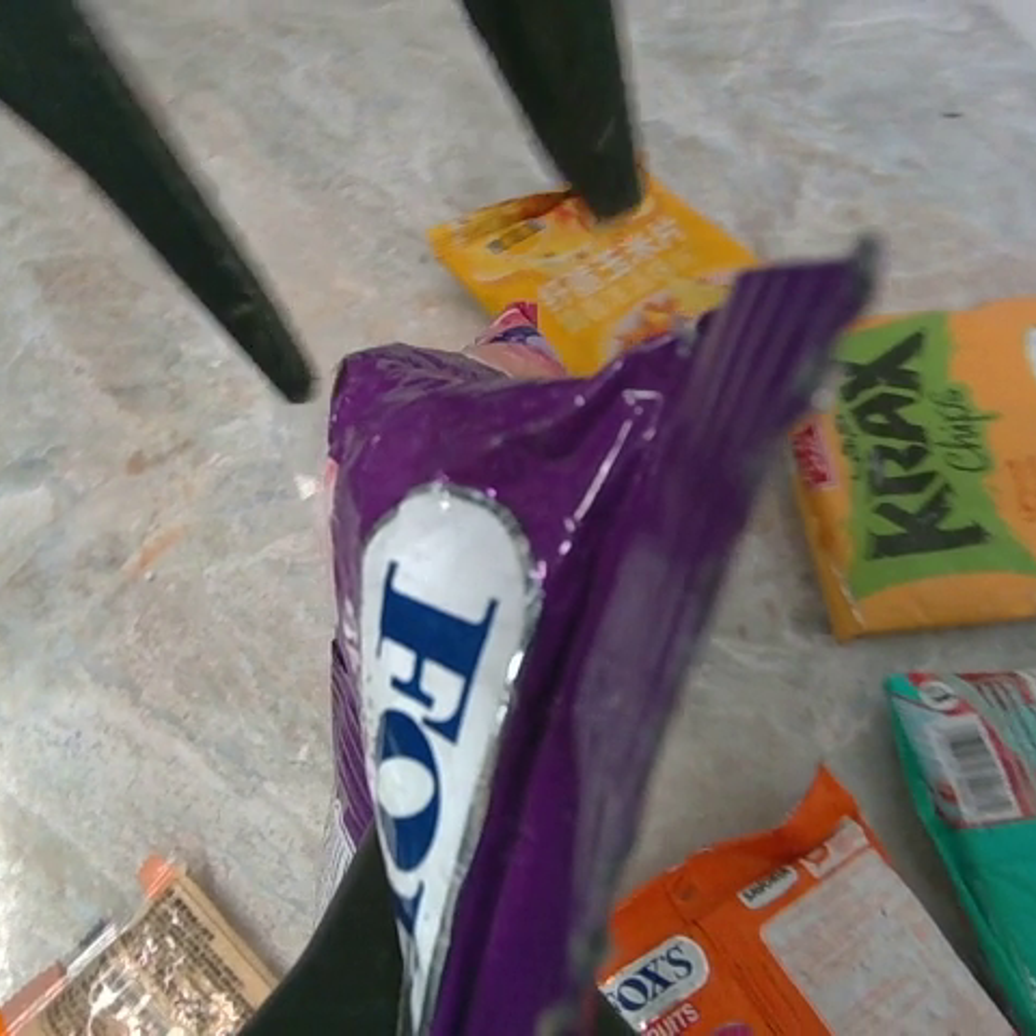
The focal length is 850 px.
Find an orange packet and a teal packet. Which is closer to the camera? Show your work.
Orange packet: at (631, 279), depth: about 40.3 cm
Teal packet: at (1000, 745), depth: about 29.5 cm
Comparison: 29.5 < 40.3
Closer to the camera: teal packet
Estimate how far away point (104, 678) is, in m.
0.315
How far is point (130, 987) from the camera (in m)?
0.256
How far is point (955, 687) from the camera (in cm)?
30.9
